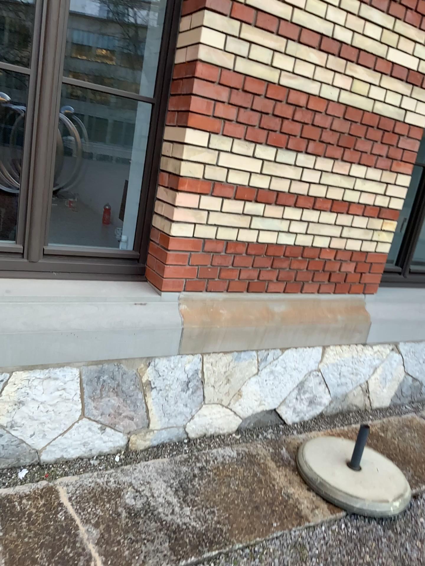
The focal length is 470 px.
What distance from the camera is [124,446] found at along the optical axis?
238cm

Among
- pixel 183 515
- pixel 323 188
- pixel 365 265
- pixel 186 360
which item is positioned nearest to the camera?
pixel 183 515

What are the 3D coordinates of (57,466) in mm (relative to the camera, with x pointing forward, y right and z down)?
(2197, -721, 889)

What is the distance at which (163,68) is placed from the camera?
2227 millimetres

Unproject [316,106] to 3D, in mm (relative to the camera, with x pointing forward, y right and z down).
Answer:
(2408, 537, -876)

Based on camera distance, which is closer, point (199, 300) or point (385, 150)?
point (199, 300)

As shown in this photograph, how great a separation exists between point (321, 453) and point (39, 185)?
2.03m

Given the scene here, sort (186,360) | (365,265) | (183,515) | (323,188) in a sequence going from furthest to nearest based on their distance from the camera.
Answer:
(365,265), (323,188), (186,360), (183,515)

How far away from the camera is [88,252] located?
2.35m

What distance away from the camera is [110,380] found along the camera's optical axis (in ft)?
7.34

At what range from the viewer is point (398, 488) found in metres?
2.40

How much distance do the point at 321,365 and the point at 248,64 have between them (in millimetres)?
1784

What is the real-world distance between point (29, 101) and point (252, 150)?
1.04 meters

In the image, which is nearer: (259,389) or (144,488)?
(144,488)

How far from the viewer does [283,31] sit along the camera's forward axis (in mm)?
2217

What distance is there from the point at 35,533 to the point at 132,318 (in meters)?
0.94

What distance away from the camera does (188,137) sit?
2.17 metres

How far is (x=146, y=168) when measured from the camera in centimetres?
240

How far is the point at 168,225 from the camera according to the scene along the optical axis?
2.32 meters

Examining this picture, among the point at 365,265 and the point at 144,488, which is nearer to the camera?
the point at 144,488

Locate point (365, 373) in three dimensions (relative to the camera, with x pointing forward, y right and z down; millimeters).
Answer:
(3164, 1034, 653)

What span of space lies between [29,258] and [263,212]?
1183 mm

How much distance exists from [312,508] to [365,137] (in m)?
1.97
